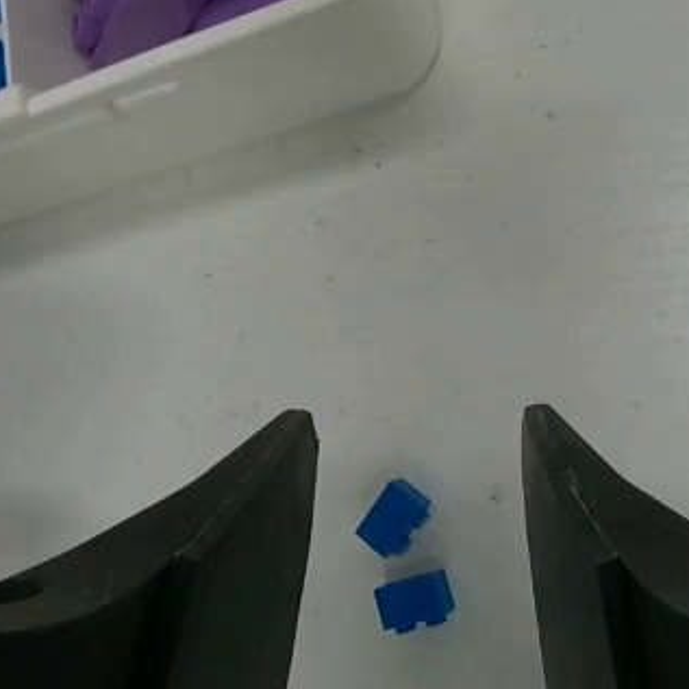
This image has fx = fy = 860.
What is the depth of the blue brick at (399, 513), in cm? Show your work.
True span ≈ 1.8 cm
Opposite edges: (374, 551), (415, 489)
Span in the image = √((415 − 374)² + (551 − 489)²) = 74 px
Depth = focal length × true span ÷ span in the image = 860 × 1.8 ÷ 74 = 20.9 cm
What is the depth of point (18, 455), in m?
0.248
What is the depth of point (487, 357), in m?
0.203
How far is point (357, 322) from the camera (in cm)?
21.5
